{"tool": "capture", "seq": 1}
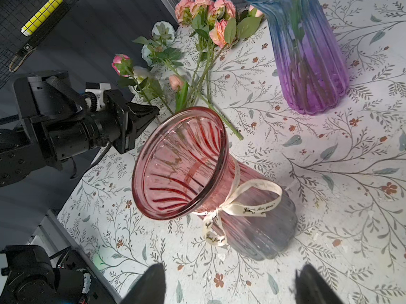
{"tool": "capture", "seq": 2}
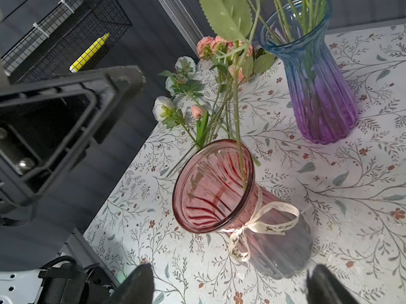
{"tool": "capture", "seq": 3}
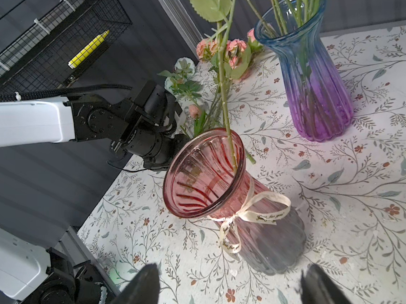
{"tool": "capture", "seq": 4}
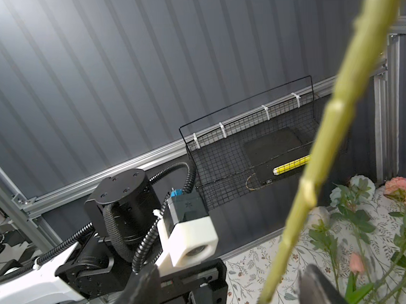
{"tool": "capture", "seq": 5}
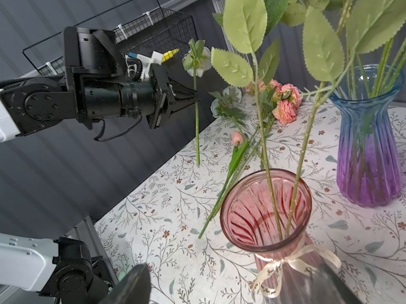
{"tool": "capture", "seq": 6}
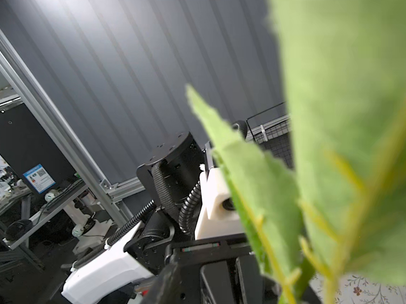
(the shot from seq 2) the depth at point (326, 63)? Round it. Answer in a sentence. The photo places point (326, 63) at a depth of 32 cm.
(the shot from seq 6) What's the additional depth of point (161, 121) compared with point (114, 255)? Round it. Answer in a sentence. The depth of point (161, 121) exceeds that of point (114, 255) by 25 cm.
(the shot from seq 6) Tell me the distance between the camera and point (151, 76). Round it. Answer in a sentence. Point (151, 76) appears at a camera distance of 56 cm.
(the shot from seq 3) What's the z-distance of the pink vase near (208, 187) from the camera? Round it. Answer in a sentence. The camera sees the pink vase near (208, 187) at a depth of 30 cm.
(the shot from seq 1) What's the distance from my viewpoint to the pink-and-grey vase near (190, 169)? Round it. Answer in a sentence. The distance from the camera to the pink-and-grey vase near (190, 169) is 26 cm.
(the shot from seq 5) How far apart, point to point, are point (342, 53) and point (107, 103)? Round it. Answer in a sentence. The real-world distance between point (342, 53) and point (107, 103) is approximately 32 cm.
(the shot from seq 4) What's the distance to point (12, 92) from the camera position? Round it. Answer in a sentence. Measured from the camera, point (12, 92) is 56 cm away.
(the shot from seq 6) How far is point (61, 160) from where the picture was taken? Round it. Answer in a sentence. The estimated depth of point (61, 160) from the camera is 77 cm.
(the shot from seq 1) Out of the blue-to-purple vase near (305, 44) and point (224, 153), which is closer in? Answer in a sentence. For the blue-to-purple vase near (305, 44) versus point (224, 153), closer to the camera is point (224, 153).
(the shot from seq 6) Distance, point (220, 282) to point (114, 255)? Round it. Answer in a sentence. The distance from point (220, 282) to point (114, 255) is 23 cm.
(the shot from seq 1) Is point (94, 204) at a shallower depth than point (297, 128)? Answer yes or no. no
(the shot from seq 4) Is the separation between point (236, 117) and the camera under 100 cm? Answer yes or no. yes
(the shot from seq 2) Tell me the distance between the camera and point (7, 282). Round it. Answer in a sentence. From where the picture was taken, point (7, 282) is about 43 cm away.
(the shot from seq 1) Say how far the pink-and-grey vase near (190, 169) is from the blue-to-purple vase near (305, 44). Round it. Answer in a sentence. The direct distance between the pink-and-grey vase near (190, 169) and the blue-to-purple vase near (305, 44) works out to 21 cm.
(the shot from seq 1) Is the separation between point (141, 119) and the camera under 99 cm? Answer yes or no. yes
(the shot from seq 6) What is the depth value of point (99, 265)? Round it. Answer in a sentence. Relative to the camera, point (99, 265) sits at a depth of 38 cm.
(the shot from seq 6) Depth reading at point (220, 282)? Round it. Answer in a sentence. The distance between the lens and point (220, 282) is 17 cm.
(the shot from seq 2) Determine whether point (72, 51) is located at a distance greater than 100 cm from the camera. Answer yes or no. no
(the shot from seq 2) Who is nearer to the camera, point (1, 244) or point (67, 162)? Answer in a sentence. Between point (1, 244) and point (67, 162), the one more in the foreground is point (67, 162).
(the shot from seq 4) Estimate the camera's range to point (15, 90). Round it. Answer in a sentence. Relative to the camera, point (15, 90) sits at a depth of 56 cm.
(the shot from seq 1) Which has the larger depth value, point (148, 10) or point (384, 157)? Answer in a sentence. Seen from the camera, of point (148, 10) and point (384, 157) the further one is point (148, 10).
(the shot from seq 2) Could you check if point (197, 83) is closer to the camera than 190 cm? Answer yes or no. yes
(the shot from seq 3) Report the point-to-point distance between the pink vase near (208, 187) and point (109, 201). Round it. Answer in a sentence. As the crow flies, the pink vase near (208, 187) to point (109, 201) is 52 cm.
